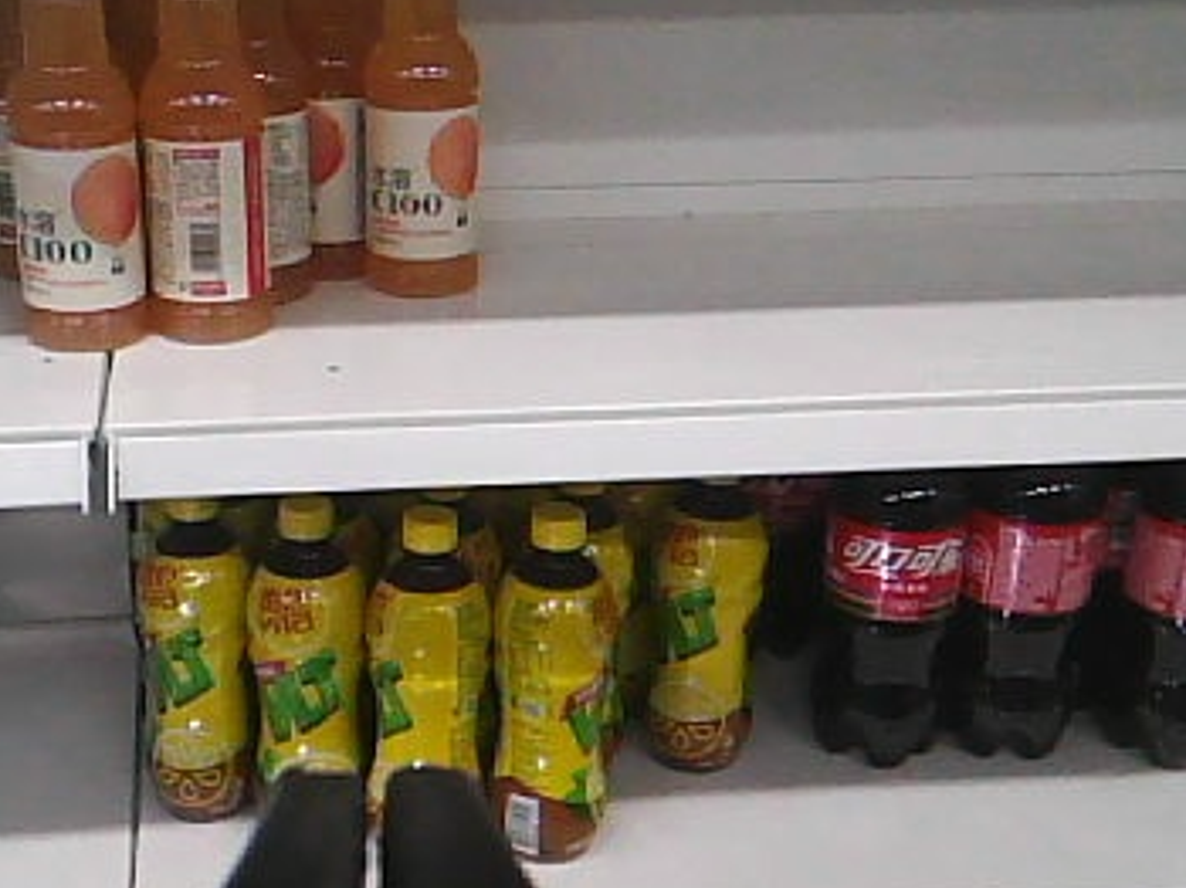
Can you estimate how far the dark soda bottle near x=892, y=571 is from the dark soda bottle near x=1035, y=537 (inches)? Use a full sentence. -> The estimated distance from the dark soda bottle near x=892, y=571 to the dark soda bottle near x=1035, y=537 is 3.3 in.
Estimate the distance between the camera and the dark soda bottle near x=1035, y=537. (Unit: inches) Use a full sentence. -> The dark soda bottle near x=1035, y=537 has a depth from the camera of 38.3 in.
